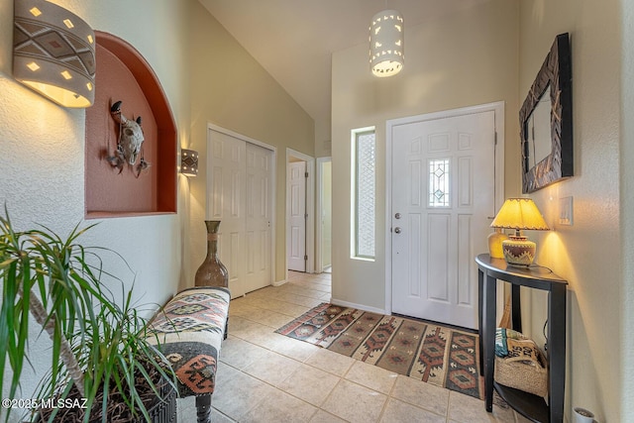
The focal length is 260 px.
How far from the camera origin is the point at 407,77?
2549 mm

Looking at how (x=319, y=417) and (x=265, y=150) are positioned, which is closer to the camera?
(x=319, y=417)

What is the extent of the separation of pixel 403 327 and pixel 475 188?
140cm

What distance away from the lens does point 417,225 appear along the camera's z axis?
2.52 m

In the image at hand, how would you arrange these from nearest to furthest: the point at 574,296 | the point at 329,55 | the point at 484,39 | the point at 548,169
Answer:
the point at 574,296 < the point at 548,169 < the point at 484,39 < the point at 329,55

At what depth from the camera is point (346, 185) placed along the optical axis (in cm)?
288

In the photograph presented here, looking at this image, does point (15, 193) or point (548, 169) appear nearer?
point (15, 193)

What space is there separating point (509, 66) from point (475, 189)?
3.41 ft

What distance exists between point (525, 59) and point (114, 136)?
2.84 meters

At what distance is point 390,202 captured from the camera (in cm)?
263

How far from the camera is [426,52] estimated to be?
8.05 ft

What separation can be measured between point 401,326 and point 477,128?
189 cm

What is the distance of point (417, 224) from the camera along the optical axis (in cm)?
252

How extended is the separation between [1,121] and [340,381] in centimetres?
192

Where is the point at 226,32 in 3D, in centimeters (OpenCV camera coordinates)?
(-103, -204, 296)

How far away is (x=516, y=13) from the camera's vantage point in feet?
6.95

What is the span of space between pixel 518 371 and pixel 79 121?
2.34 meters

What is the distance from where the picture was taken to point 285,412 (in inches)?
54.1

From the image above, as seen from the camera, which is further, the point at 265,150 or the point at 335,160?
the point at 265,150

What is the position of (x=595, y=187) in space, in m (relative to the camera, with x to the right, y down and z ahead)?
(0.99, -0.08, 0.92)

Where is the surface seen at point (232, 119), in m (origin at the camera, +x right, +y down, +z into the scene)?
(-0.99, -1.08, 3.04)

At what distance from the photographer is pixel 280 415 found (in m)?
1.36

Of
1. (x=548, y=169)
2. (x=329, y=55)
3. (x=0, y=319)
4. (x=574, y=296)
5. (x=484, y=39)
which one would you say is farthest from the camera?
(x=329, y=55)
